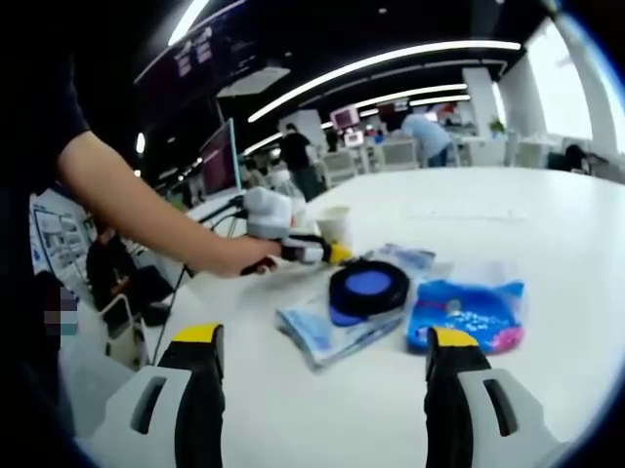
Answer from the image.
Question: Give the depth of the spot at (290,117) relative to the camera.
Answer: 439.5 cm

Question: Between the spot at (466,292) and the spot at (302,355), what's the distance?
Answer: 19.2 cm

Question: Along the viewing direction, how far away is the spot at (302,355)?
Answer: 20.8 cm

Question: Out of the spot at (387,80) and the spot at (466,292), which one is the farther away?
Answer: The spot at (387,80)

Question: The spot at (414,390) — depth?
Answer: 13.3 cm

Question: Depth of the spot at (366,327) from the viewer?
Answer: 21.3 cm

Question: depth of the spot at (176,213)
Answer: 22.5 cm

